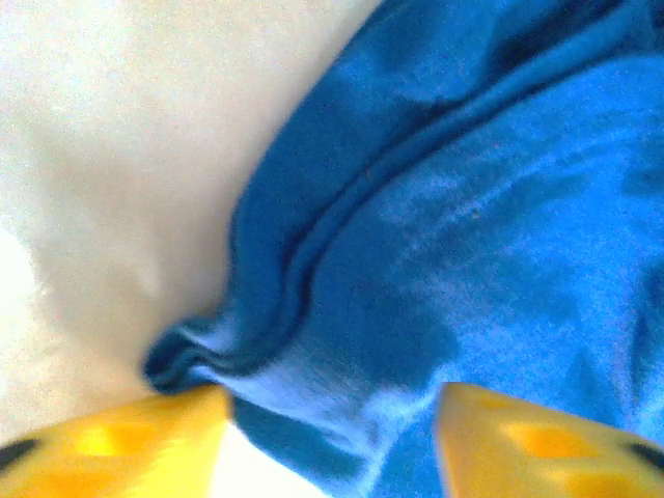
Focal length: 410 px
(1) Which has the larger depth value, the spot at (510, 185) or the spot at (637, 342)?
Solution: the spot at (637, 342)
(2) I need the actual distance from the spot at (510, 185) to the spot at (299, 368), not the on-screen one. A rough figure will do.
Solution: 6 cm
(3) From this vantage point, how far off is the spot at (131, 321)? A rough figure will do.
Solution: 8 cm
(4) Out of the spot at (451, 31) and the spot at (394, 422), which is closer in?
Solution: the spot at (451, 31)
